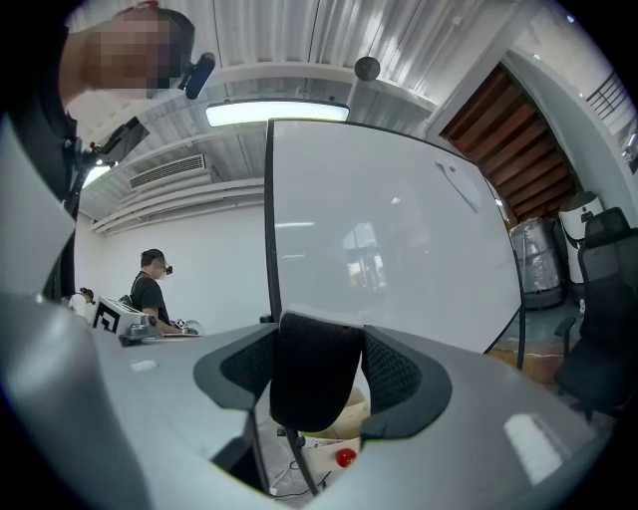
The distance from the camera to the spot at pixel (405, 271) is 321 millimetres.
Along the camera's viewing axis, the spot at pixel (387, 136) is 462 millimetres out.
From the look of it, the spot at pixel (357, 168) is 381 millimetres from the camera.
The vector from the spot at pixel (387, 136) to the spot at pixel (352, 281) has a length of 561 millimetres.
The spot at pixel (405, 243) lies at a distance from the spot at pixel (405, 271) of about 70 millimetres.
Depth-wise, of the spot at pixel (440, 332) and the spot at pixel (200, 328), the nearer is the spot at pixel (440, 332).
The real-world distance between the spot at pixel (200, 328) and the spot at pixel (440, 332) is approximately 2456 millimetres.
